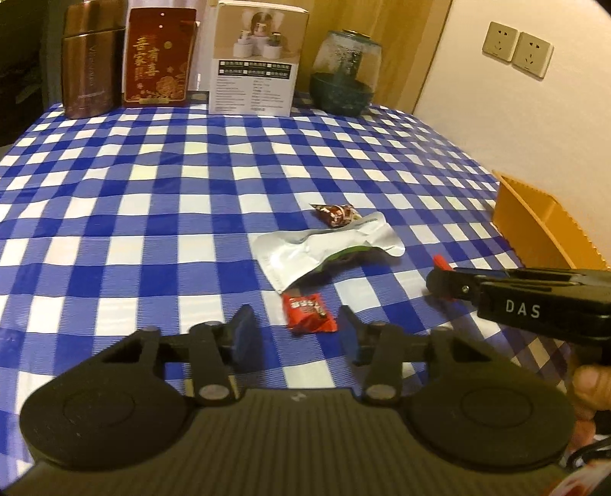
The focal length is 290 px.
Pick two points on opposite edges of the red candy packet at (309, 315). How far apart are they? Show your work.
Actual size ≈ 2.4 cm
Edges: (308, 295), (310, 333)
Size in pixels = √((310 - 308)² + (333 - 295)²) = 38 px
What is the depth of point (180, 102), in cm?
39.9
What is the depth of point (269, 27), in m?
0.32
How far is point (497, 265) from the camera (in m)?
0.27
